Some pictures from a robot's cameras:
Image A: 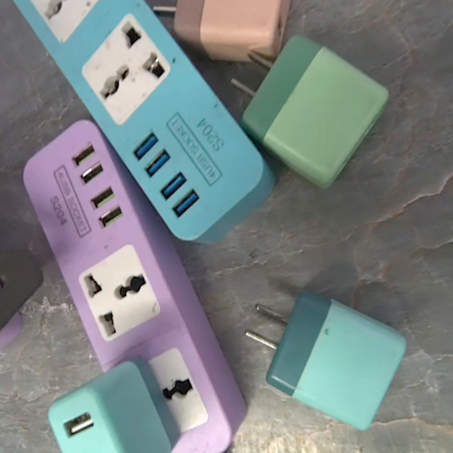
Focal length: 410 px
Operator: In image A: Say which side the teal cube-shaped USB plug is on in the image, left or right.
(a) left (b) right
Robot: (a)
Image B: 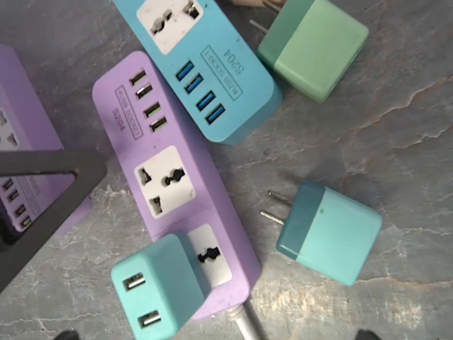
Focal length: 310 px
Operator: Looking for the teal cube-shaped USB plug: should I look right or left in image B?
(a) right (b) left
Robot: (b)
